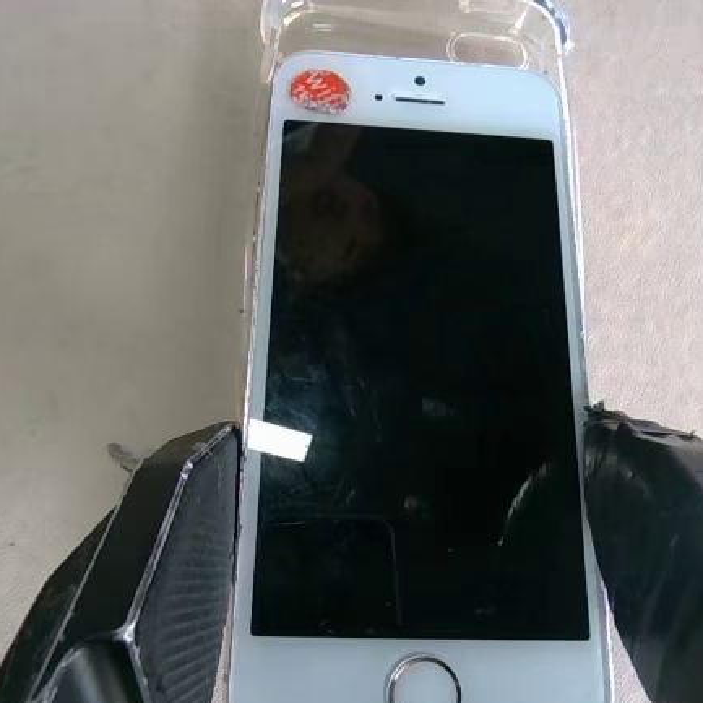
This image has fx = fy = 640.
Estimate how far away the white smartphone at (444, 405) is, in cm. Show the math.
True size ≈ 5.3 cm
Opposite edges: (247, 405), (583, 405)
Apparent size = 583 − 247 = 336 px
Depth = focal length × true size / apparent size = 640 × 5.3 / 336 = 10.1 cm
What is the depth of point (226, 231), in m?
0.121
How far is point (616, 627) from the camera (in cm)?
8.9
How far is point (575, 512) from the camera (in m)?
0.097
